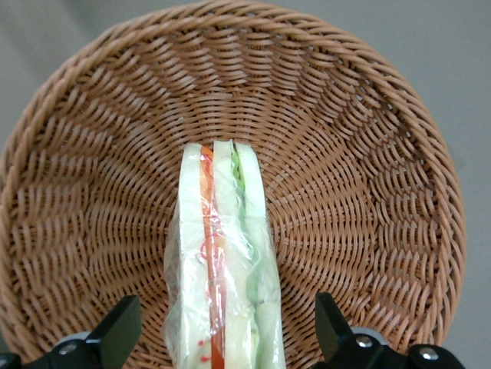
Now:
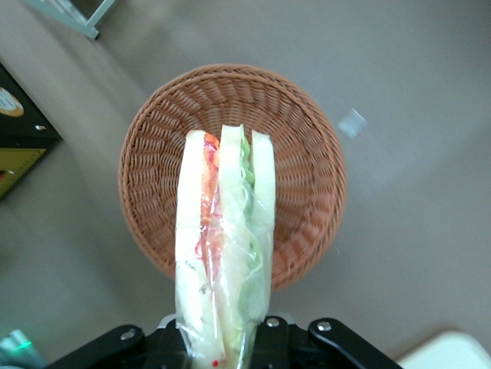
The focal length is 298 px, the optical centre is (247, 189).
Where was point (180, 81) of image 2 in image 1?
[169, 19]
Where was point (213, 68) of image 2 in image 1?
[243, 7]
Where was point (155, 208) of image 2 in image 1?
[68, 264]
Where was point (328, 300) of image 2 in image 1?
out of view
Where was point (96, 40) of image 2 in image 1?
out of view
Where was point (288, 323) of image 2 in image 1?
on the gripper
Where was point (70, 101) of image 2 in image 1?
out of view
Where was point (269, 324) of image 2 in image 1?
on the gripper
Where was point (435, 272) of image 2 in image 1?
out of view
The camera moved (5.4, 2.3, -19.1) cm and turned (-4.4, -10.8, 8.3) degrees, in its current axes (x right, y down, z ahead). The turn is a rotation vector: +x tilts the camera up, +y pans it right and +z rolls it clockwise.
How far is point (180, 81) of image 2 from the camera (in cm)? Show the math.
Same point in image 1: (169, 19)
Lens distortion: small
With the camera's turn undone = (169, 19) rotated by (4.4, 10.8, -8.3) degrees = (199, 4)
Shift in y = 4 - 81 = -77 px
Pixels from centre = 4 - 189 = -185 px
Depth = (focal length * move down - pixels from centre * move ahead) / shift = (298 * 2.3 - (-185) * (-19.1)) / (-77) = (685.4 - 3533.5) / (-77) = -2848.1 / (-77) = 37.0 cm
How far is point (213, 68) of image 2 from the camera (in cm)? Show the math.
Same point in image 1: (243, 7)
Lens distortion: small
With the camera's turn undone = (243, 7) rotated by (4.4, 10.8, -8.3) degrees = (271, -29)
Shift in y = -29 - 68 = -97 px
Pixels from centre = -29 - 189 = -218 px
Depth = (focal length * move down - pixels from centre * move ahead) / shift = (298 * 2.3 - (-218) * (-19.1)) / (-97) = (685.4 - 4163.8) / (-97) = -3478.4 / (-97) = 35.9 cm
